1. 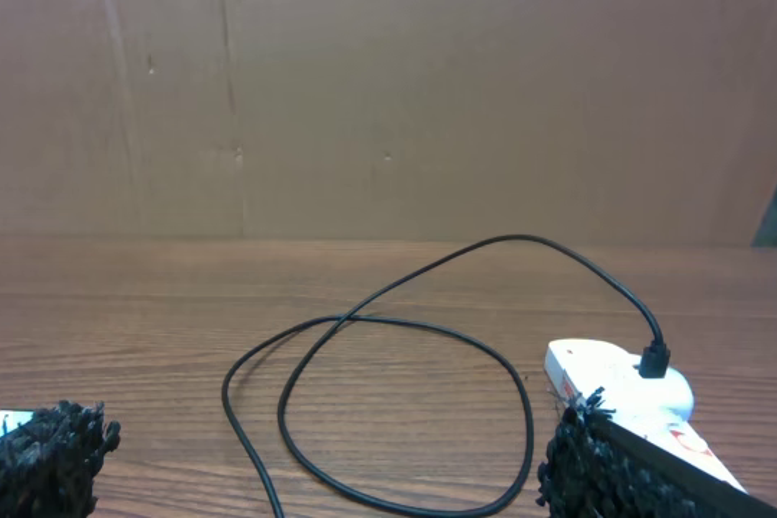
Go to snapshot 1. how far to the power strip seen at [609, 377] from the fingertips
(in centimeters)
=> The Euclidean distance from the gripper fingertips to the power strip seen at [609, 377] is 27.2 cm.
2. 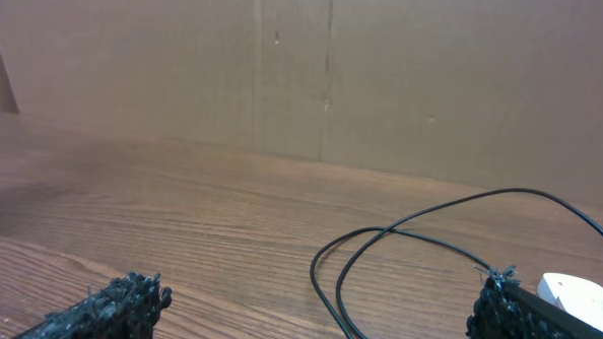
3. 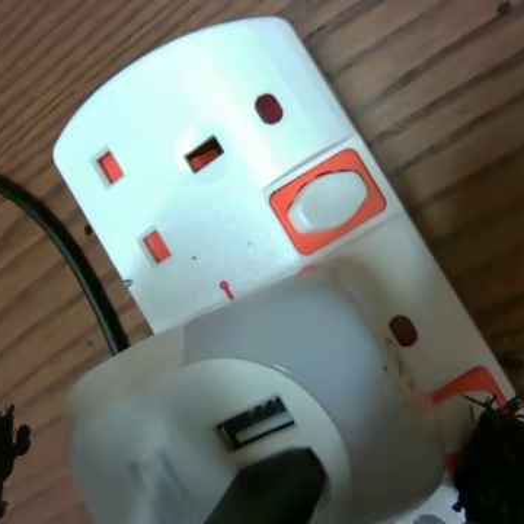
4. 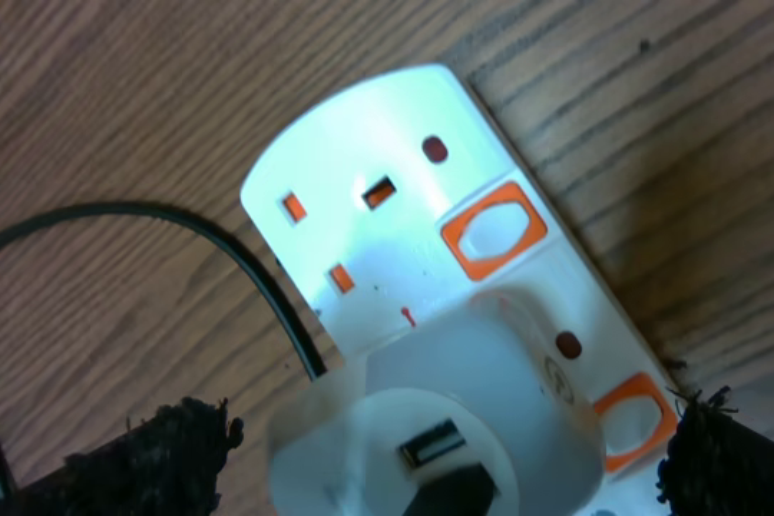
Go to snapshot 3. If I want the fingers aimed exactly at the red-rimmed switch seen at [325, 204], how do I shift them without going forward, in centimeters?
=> For a straight-on approach to the red-rimmed switch seen at [325, 204], shift the end effector 1.7 cm to the right and 4.0 cm up.
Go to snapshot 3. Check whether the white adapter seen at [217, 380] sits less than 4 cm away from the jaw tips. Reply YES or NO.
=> YES.
